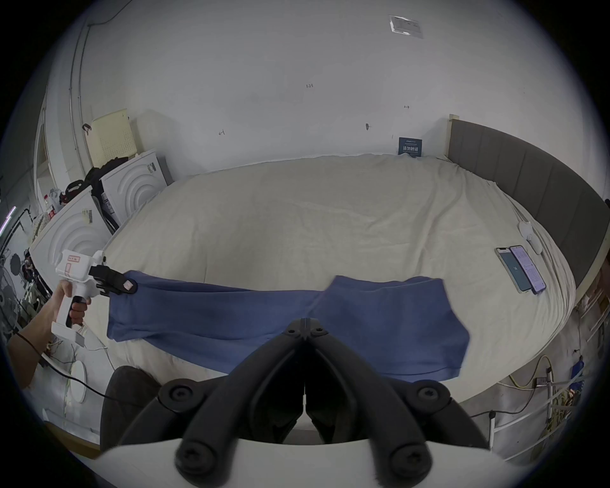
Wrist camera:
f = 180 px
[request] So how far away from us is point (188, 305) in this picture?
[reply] 27.5 cm.
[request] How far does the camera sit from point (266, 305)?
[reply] 28.3 cm.
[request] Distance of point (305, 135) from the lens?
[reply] 103.1 cm.
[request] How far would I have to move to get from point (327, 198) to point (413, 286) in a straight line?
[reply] 36.3 cm.
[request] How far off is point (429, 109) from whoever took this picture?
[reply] 77.5 cm.
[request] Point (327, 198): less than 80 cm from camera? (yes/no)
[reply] Yes.
